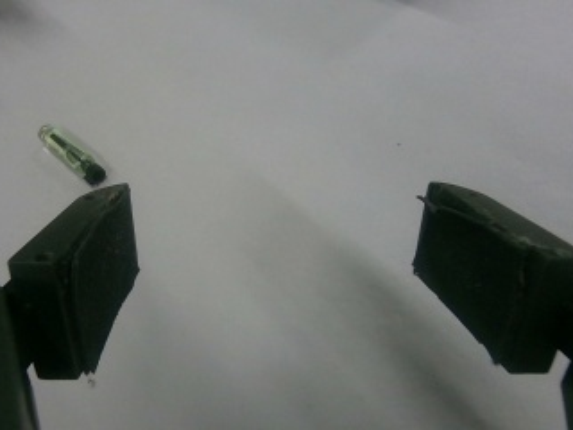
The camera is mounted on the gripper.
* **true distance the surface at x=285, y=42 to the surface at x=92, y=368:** 17.3 centimeters.
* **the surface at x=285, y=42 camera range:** 19.5 centimeters.
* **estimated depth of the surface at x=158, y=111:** 19.1 centimeters.
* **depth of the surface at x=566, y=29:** 16.5 centimeters.
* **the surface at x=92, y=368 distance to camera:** 7.2 centimeters.
